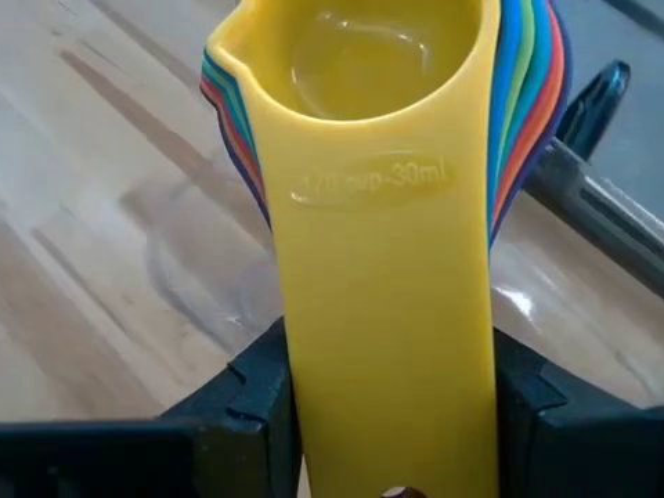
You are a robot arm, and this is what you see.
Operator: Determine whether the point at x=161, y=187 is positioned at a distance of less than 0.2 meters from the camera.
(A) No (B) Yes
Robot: A
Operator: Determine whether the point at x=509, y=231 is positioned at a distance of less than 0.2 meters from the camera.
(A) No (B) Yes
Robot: A
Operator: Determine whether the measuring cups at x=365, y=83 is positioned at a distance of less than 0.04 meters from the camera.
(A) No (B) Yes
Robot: A
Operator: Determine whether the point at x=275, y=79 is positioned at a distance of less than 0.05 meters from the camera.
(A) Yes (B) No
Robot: B
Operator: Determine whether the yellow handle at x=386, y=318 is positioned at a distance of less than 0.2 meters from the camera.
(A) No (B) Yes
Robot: B
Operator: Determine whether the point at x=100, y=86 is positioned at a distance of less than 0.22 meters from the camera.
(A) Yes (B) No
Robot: B
